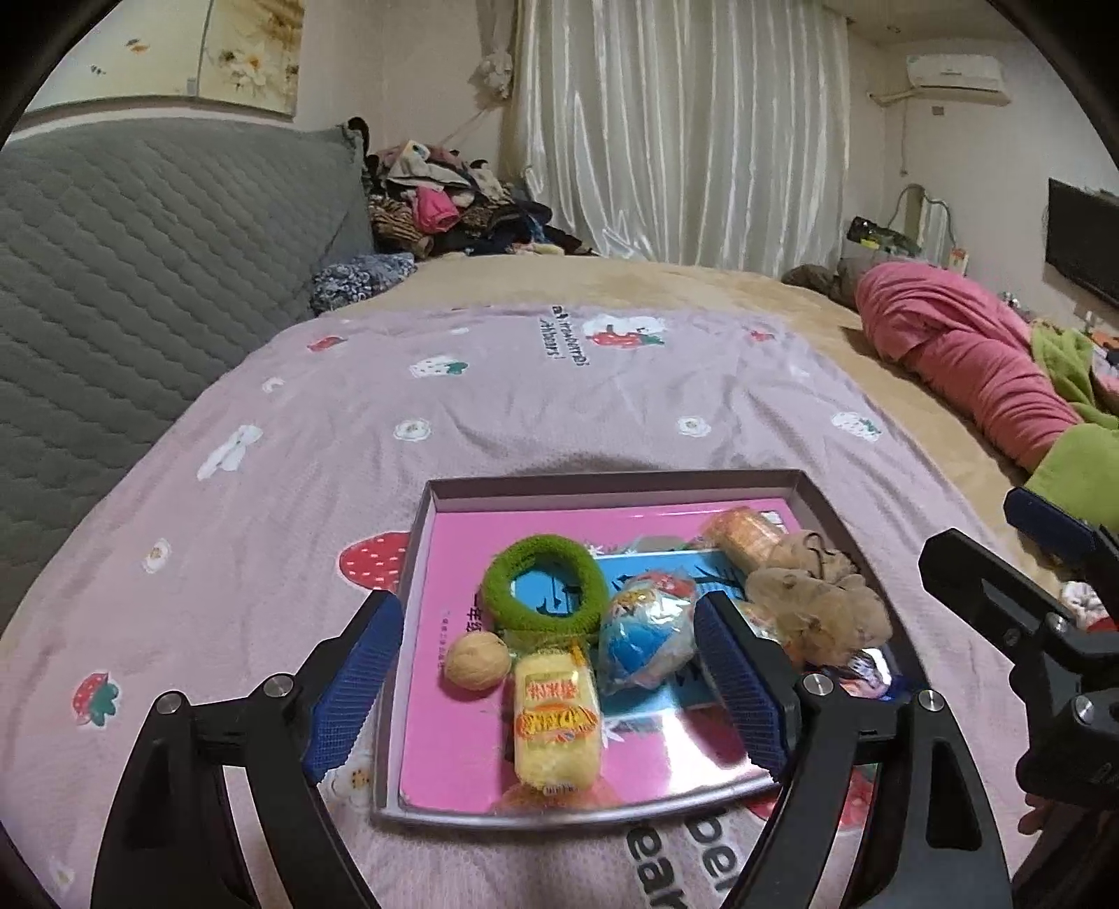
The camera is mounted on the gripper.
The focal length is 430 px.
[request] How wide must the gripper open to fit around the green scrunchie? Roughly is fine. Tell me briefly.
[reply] Looks like 3 inches.
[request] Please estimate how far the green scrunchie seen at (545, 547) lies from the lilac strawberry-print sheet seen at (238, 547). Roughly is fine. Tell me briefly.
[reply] Straight line: 10 inches.
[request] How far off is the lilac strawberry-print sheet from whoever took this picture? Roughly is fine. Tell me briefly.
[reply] 11 inches from the camera.
